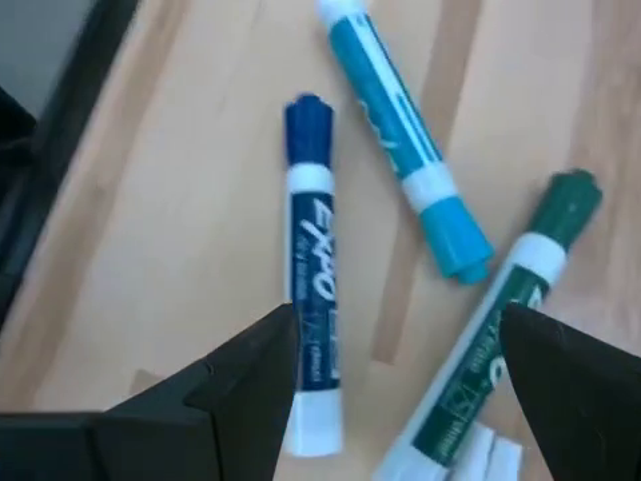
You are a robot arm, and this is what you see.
Q: A caption banner slides in from one edge of the photo. From which edge, top or bottom, must it come to cover the green marker at (504, 321) before the light blue marker at (403, 134)?
A: bottom
Q: Which half, bottom or top, does the green marker at (504, 321) occupy after the frame is given a three-quarter turn clockwise?
A: top
Q: If every pixel's x is replaced by image width minus x, does the dark blue marker at (306, 254) then sit to the left or right of the light blue marker at (403, 134)?
A: right
Q: Seen from the camera, does reaching the dark blue marker at (306, 254) from its right put the hand between the green marker at (504, 321) and the dark blue marker at (306, 254)?
A: yes
